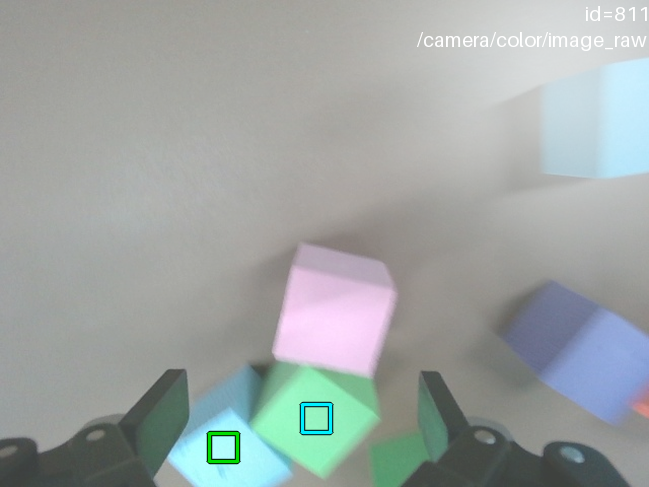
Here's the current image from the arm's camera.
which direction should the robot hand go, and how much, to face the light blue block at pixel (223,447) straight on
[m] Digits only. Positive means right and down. (-0.059, +0.080)
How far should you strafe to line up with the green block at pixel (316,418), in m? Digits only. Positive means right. +0.003
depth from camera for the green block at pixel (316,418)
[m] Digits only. 0.257
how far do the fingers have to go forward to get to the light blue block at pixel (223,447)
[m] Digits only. 0.090
